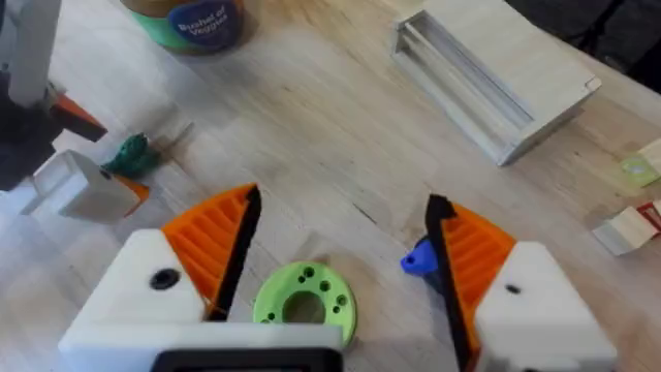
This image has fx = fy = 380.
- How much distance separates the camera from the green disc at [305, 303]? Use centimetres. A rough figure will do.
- The camera is 34 cm from the green disc at [305, 303].
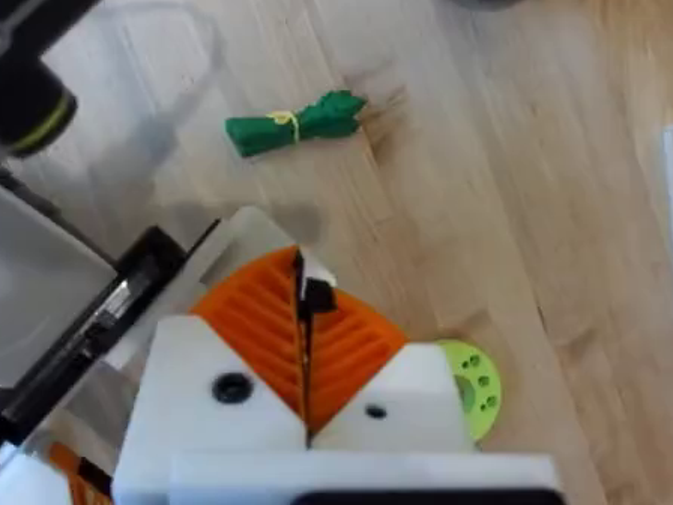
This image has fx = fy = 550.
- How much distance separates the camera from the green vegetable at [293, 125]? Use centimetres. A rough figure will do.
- The camera is 39 cm from the green vegetable at [293, 125].
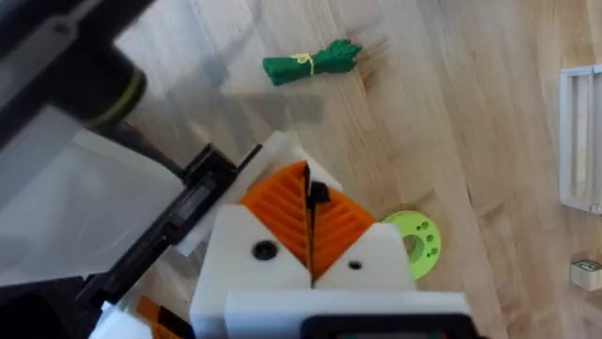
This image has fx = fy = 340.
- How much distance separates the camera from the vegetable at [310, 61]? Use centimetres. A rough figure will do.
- The camera is 35 cm from the vegetable at [310, 61].
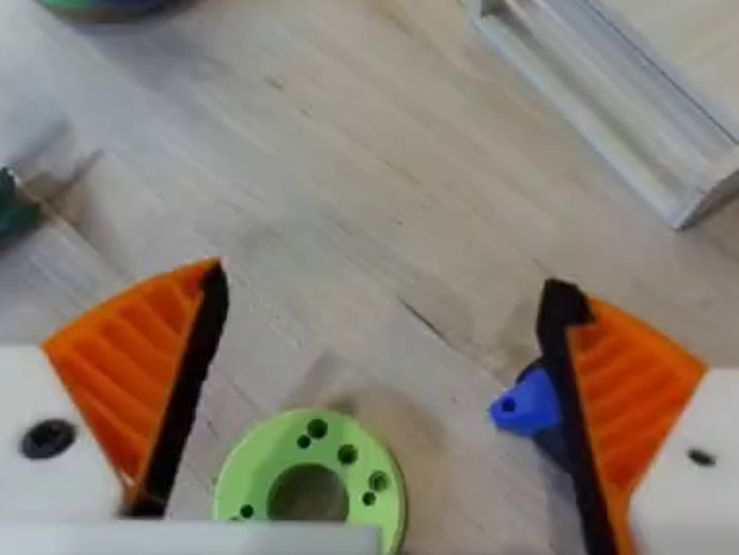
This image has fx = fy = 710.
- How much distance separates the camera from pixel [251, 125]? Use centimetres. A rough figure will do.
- The camera is 42 cm from pixel [251, 125].
